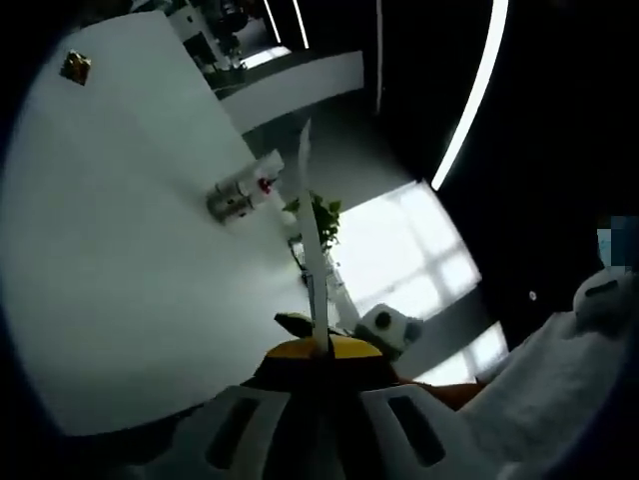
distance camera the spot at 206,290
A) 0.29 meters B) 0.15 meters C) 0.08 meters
A

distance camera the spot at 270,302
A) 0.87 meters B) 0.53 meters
B

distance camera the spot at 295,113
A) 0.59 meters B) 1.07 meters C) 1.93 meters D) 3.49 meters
D

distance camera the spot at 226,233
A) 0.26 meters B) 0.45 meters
B

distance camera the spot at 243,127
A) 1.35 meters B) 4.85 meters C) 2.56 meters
C

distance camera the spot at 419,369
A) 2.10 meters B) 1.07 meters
A

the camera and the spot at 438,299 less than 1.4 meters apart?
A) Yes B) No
B

